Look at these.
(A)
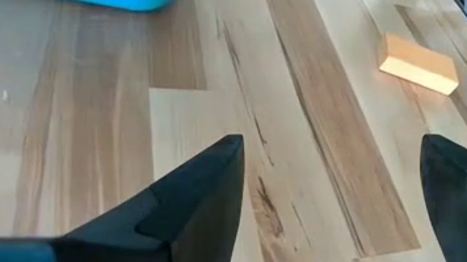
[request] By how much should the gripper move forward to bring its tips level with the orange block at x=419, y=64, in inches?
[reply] 8.0 in
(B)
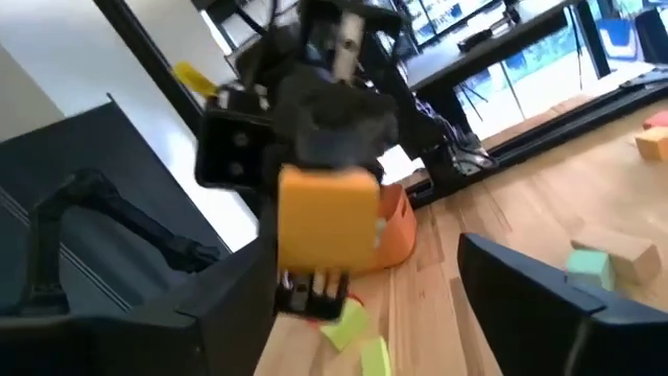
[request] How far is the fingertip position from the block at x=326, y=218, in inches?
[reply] 0.7 in
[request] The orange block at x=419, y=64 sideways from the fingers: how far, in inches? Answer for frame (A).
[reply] 3.1 in right
